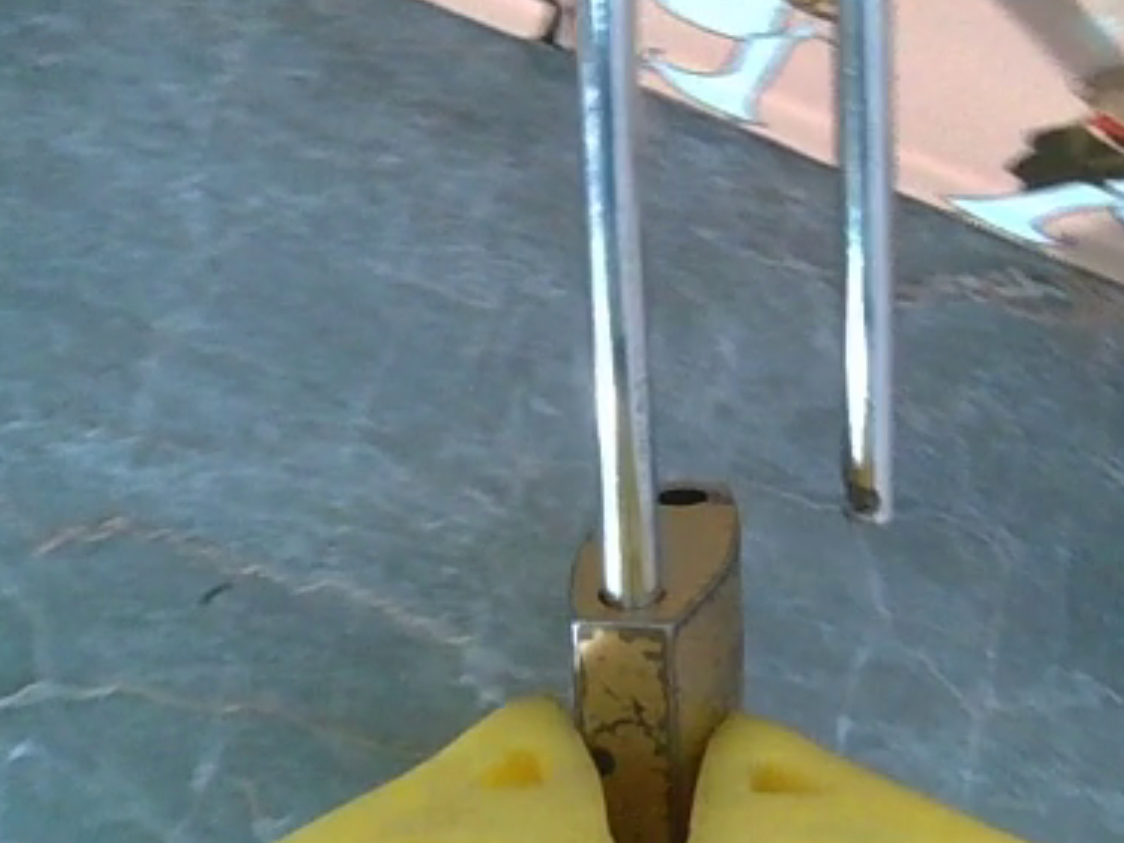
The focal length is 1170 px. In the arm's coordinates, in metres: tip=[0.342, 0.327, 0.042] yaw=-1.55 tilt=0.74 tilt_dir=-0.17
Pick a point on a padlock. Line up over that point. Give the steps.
Padlock: at (656, 635)
Where the gripper would land: (624, 755)
Gap right in the picture ~ -0.004 m
Gap up in the picture ~ 0.011 m
Picture right, in the arm's axes = (cos(yaw), sin(yaw)) = (cos(-1.55), sin(-1.55)) = (0.021, -1.000)
Picture up, in the arm's axes = (-sin(yaw), cos(yaw)) = (1.000, 0.021)
Move = gap right * picture right + gap up * picture up = -0.004 * (0.021, -1.000) + 0.011 * (1.000, 0.021) = (0.011, 0.004) m
Goal = tip + move = (0.342, 0.327) + (0.011, 0.004) = (0.353, 0.331) m
Distance to move = sqrt(0.011**2 + 0.004**2) = 0.012 m
Lined up before moving (within 0.02 m)? 0.012 < 0.02, so yes
